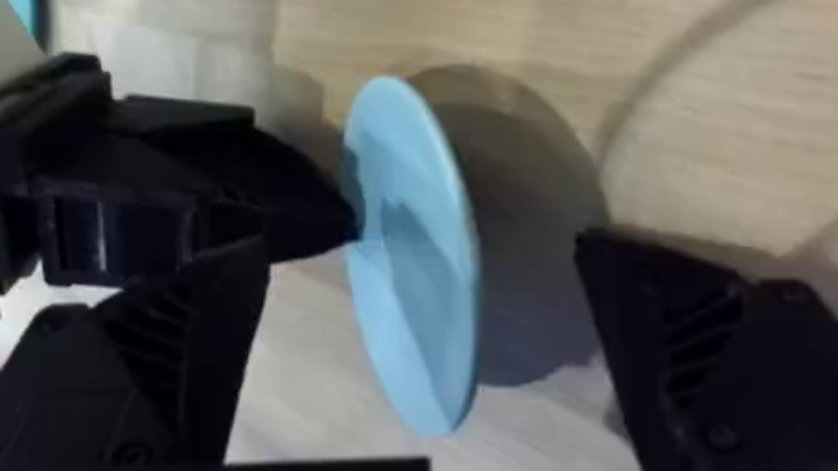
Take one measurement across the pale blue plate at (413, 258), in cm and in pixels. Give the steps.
Real size: about 10.6 cm
Opposite edges: (409, 86), (417, 428)
Size in pixels = sqrt((417 - 409)^2 + (428 - 86)^2) = 342 px
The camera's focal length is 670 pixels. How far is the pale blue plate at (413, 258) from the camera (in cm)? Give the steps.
Distance from the camera = focal length * real size / size in pixels = 670 * 10.6 / 342 = 20.8 cm
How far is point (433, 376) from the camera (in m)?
0.196
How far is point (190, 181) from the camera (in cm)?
21.2
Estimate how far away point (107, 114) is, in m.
0.247
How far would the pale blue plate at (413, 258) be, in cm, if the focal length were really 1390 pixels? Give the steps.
Distance from the camera = focal length * real size / size in pixels = 1390 * 10.6 / 342 = 43.1 cm
